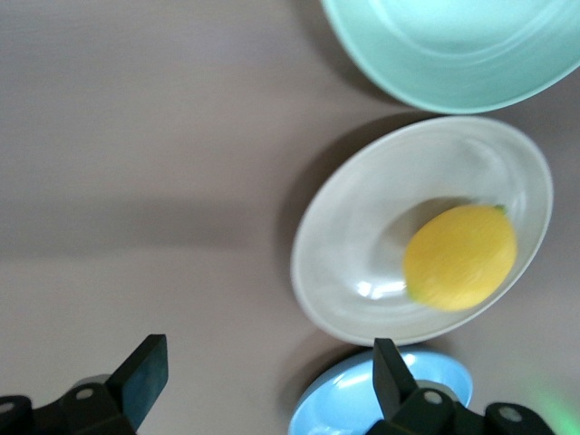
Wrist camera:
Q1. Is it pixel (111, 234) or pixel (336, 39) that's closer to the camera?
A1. Pixel (336, 39) is closer.

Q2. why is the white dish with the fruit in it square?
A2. it isn't square, the white dish is rounded.

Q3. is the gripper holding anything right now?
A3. no, its black jaws are open with nothing held between them.

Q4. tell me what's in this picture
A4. a yellow lemon sits in a white dish between a mint green dish and a blue one on a pale grey surface, with black gripper jaws at the bottom edge.

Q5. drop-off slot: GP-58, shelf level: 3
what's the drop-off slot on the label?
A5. the drop-off slot is GP-58.

